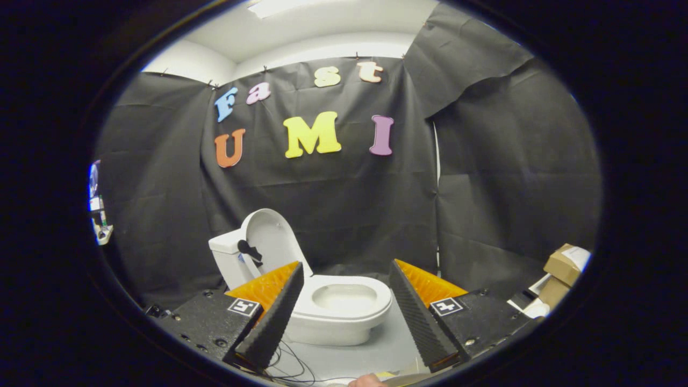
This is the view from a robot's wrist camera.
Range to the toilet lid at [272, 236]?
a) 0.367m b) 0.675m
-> b
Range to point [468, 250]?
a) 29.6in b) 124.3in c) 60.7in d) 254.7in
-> a
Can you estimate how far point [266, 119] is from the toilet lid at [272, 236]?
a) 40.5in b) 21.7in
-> a
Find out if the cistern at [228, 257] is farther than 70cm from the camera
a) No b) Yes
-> a
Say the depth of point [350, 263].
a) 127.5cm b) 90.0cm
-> a
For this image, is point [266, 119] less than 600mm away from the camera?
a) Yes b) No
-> b
